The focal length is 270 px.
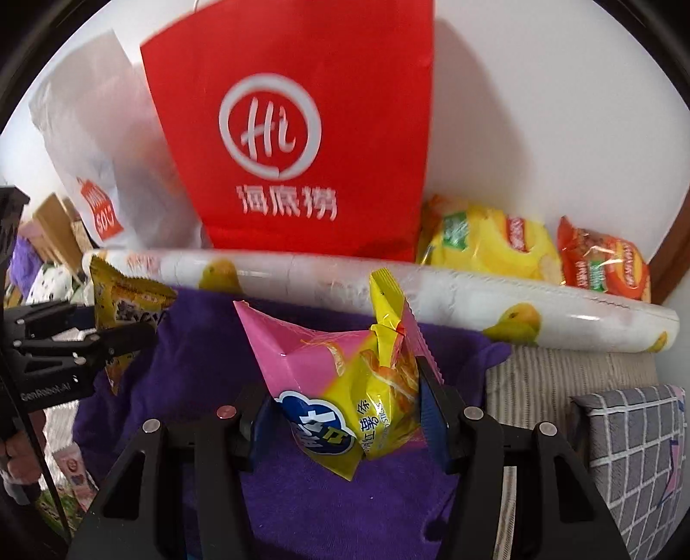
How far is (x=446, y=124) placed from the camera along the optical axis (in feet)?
0.740

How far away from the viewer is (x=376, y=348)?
0.296 ft

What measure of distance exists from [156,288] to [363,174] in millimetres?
170

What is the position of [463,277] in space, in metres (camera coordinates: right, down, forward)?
(0.084, -0.011, 0.185)

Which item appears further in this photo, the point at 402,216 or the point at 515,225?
the point at 515,225

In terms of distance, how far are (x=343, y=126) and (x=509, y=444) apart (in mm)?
185

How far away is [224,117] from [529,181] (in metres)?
0.321

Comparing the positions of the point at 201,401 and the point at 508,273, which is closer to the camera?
the point at 201,401

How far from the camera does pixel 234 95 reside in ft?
0.444

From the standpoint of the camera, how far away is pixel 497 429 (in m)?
0.063

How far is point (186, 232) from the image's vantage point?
272mm

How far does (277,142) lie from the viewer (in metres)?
0.164

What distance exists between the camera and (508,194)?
0.872 feet

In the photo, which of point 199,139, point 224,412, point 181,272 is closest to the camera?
point 224,412

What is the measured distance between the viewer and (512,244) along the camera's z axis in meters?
0.227

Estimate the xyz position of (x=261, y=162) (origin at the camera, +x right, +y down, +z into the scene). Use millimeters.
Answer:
(-69, -101, 181)

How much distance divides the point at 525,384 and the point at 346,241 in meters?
0.206

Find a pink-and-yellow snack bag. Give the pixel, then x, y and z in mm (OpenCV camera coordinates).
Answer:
(341,388), at (-3, 31, 83)
